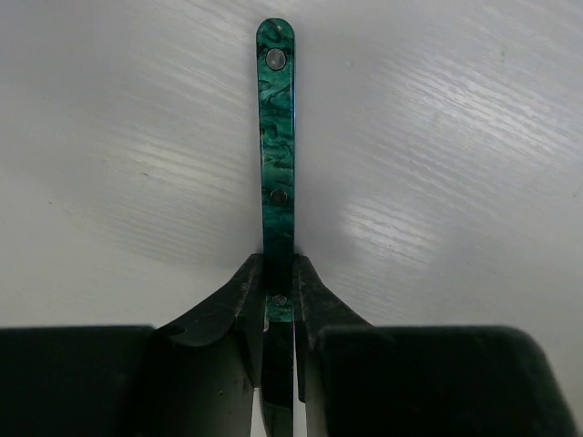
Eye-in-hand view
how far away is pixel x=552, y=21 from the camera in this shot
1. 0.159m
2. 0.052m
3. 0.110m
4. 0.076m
3
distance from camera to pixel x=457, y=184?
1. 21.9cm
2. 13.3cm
2
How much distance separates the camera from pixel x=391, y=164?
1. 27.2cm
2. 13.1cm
2
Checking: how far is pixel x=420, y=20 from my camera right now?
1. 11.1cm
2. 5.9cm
1
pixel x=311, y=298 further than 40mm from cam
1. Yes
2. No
1
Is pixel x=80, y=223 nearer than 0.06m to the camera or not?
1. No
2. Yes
1
